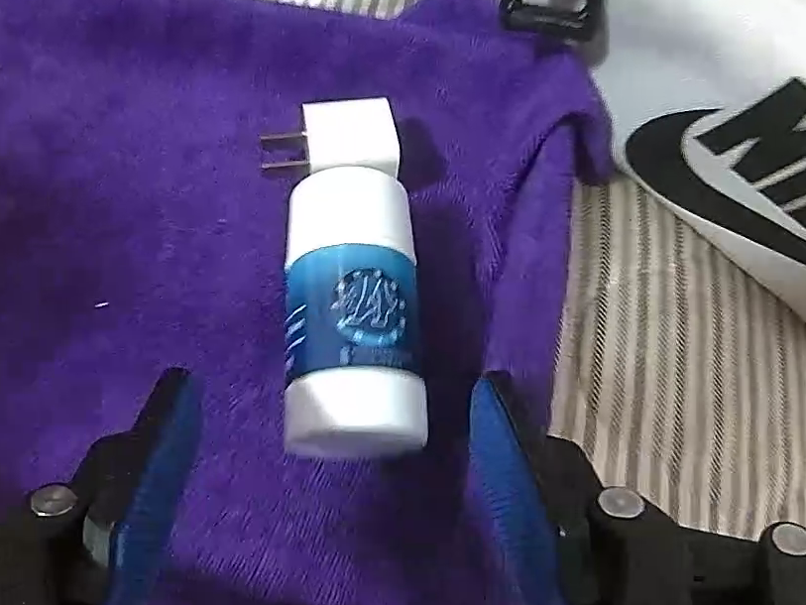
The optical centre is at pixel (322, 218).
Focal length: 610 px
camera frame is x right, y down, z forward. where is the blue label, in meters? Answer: (0.003, 0.018, 0.150)
